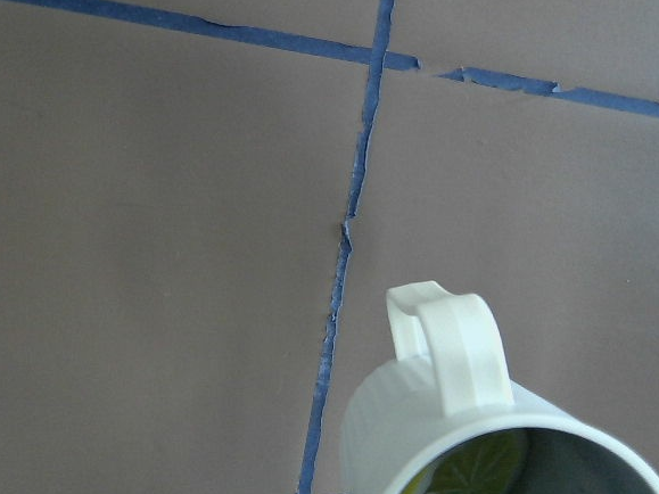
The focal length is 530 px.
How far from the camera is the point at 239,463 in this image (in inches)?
14.86

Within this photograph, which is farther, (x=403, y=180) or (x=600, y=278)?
(x=600, y=278)

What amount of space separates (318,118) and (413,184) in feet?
0.254

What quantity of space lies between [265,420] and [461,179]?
21.6cm

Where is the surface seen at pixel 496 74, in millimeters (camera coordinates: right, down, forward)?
(110, -113, 350)

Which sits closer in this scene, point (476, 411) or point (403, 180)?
point (476, 411)

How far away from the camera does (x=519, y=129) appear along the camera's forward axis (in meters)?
0.360

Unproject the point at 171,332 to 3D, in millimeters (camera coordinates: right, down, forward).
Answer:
(-105, 57, 351)

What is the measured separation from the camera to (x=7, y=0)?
11.74 inches

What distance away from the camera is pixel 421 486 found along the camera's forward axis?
167 mm

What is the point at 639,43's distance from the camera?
1.185ft

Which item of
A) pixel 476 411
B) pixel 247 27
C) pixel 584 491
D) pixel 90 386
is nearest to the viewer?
pixel 476 411

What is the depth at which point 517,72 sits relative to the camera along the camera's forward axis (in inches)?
13.86

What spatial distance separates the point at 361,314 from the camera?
1.211 feet

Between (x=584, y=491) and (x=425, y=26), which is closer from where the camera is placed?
(x=584, y=491)

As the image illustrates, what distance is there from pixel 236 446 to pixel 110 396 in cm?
9.3

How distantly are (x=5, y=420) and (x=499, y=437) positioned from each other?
32.7cm

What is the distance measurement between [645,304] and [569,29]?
0.687 feet

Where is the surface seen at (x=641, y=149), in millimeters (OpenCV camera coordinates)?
(220, -69, 377)

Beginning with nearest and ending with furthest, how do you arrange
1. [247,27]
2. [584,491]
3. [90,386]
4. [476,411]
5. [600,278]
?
[476,411], [584,491], [247,27], [90,386], [600,278]

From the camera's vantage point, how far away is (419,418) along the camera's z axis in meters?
0.153

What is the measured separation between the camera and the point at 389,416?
16.3cm

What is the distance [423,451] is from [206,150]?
0.246 meters
